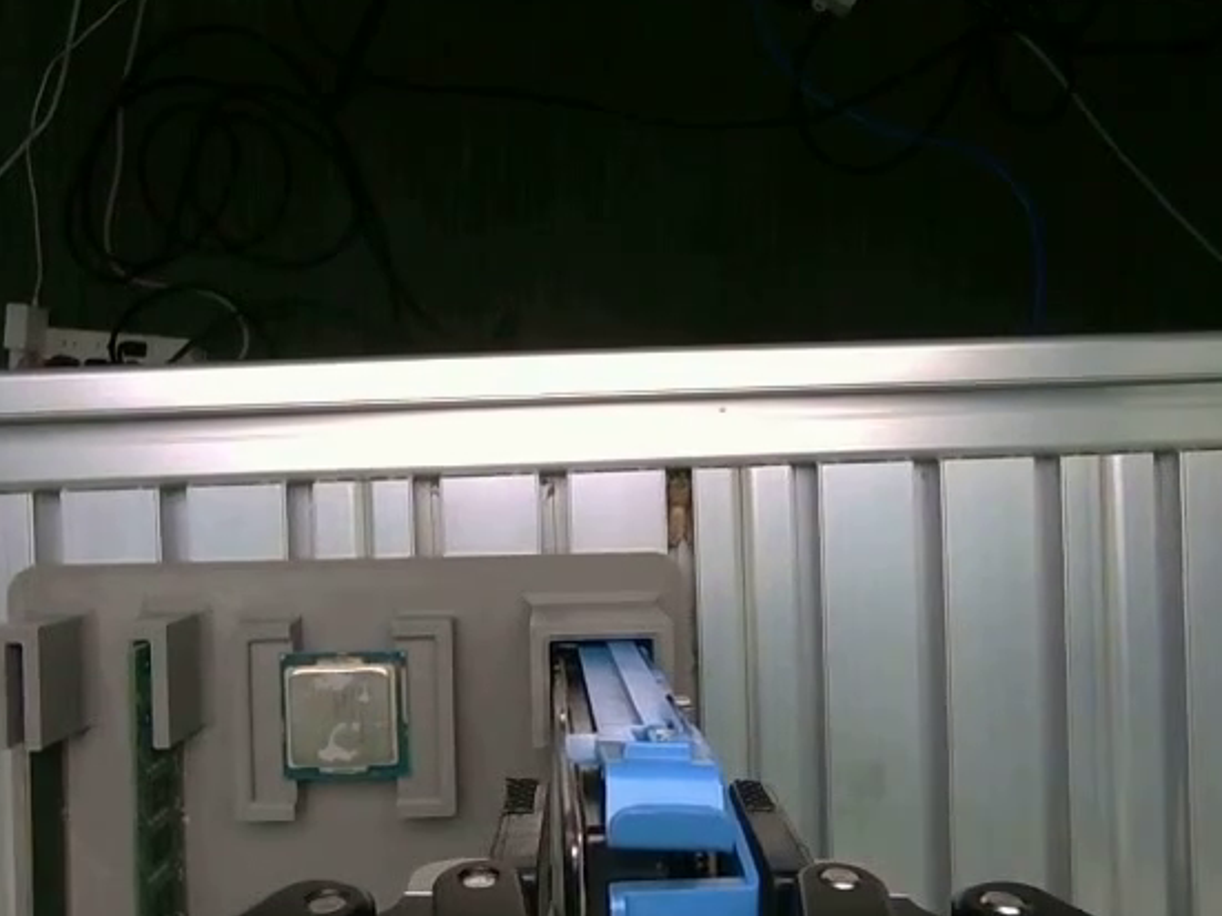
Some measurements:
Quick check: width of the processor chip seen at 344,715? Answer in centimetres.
Something like 3.6 centimetres.

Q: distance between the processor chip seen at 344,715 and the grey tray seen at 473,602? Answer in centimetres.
Roughly 4.9 centimetres.

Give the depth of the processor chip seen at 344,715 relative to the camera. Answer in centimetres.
Roughly 25.5 centimetres from the viewpoint.

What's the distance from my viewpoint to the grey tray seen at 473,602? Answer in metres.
About 0.269 metres.

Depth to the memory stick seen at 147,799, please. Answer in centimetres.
It's roughly 24.3 centimetres from the lens.

